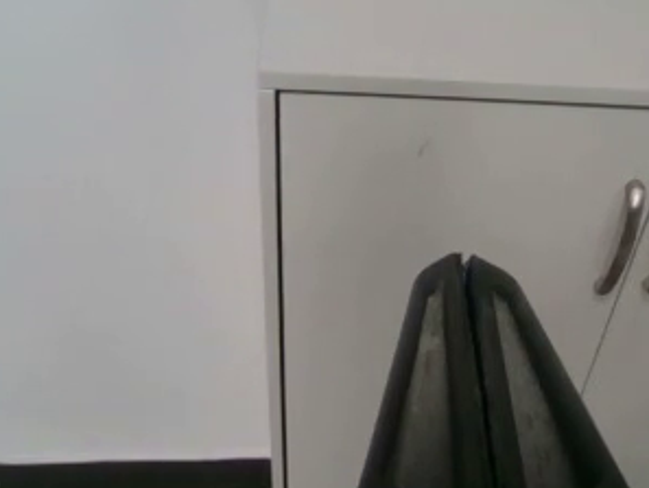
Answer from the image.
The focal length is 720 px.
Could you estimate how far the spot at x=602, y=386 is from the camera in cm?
59.9 centimeters
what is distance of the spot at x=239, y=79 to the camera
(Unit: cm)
74.9 centimeters
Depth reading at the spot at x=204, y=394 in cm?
101.4 centimeters
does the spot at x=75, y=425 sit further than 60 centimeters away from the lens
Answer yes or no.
yes
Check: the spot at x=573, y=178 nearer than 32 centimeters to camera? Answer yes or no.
no
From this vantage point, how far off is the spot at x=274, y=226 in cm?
46.3 centimeters
